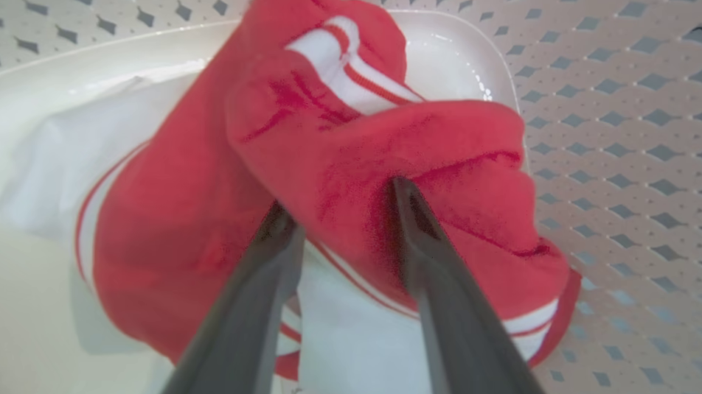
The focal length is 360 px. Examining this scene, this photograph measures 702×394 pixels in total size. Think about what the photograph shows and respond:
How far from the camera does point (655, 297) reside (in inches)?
5.15

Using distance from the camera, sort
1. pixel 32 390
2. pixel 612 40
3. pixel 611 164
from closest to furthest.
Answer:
pixel 612 40, pixel 611 164, pixel 32 390

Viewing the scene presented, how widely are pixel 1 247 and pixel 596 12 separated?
0.232 m

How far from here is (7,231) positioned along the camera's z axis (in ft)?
0.466

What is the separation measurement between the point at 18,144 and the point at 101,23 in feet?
0.228

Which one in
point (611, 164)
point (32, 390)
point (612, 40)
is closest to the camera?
point (612, 40)

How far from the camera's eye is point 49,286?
0.494 feet

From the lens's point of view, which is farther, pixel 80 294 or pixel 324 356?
pixel 80 294

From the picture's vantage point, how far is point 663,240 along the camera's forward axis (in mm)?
122

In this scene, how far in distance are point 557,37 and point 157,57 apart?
0.145 m

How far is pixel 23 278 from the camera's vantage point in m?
0.147

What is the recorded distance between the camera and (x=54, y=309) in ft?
0.500

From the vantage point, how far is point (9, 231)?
0.467ft

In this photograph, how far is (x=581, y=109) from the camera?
131 millimetres

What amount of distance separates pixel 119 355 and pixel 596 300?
0.209 m

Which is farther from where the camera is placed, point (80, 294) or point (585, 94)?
point (80, 294)

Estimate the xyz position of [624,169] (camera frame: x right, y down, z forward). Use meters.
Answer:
(0.099, -0.010, 0.126)

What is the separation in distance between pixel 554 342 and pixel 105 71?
221 mm

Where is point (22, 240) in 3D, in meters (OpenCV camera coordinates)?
(-0.131, 0.018, 0.144)

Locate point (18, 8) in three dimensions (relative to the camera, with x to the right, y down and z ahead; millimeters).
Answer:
(-83, -47, 84)

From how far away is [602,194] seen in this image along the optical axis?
137 mm

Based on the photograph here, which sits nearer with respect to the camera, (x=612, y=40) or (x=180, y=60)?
(x=612, y=40)

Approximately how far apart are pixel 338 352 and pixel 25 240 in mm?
133
